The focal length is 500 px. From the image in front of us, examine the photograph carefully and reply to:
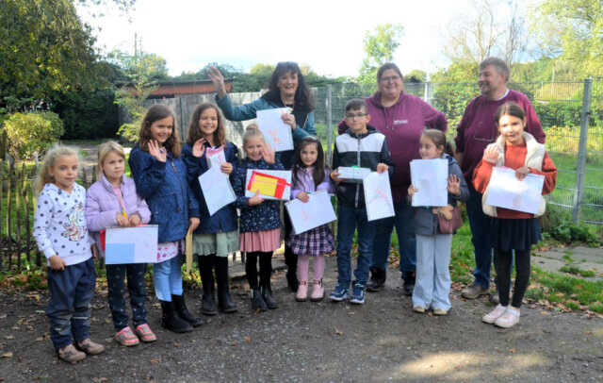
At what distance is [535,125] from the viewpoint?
14.0ft

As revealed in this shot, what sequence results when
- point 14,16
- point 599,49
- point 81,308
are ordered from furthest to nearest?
point 599,49
point 14,16
point 81,308

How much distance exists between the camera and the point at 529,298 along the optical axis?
4914 mm

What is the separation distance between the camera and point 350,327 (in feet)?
13.7

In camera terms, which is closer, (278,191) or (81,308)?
(81,308)

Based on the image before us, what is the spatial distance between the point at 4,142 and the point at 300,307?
8597 mm

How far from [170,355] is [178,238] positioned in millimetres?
873

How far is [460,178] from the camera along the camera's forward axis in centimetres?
428

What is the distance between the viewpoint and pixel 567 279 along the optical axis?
5.43 meters

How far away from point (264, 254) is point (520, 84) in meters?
5.76

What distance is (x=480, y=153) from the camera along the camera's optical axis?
4.51 metres

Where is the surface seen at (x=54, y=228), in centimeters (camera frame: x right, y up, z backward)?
(-168, -25, -338)

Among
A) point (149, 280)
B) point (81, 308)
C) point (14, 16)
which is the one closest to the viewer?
point (81, 308)

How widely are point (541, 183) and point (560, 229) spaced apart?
443cm

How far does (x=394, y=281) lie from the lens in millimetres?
5402

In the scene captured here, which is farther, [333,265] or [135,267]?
[333,265]

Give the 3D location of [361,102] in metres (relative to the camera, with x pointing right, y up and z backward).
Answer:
(0.53, 0.79, -4.41)

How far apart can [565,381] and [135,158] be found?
11.1ft

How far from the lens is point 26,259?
567 centimetres

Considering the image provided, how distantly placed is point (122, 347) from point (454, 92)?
7575 mm

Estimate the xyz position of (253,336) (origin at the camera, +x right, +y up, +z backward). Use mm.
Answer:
(-384, -1167, -4012)

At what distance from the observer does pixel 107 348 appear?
148 inches
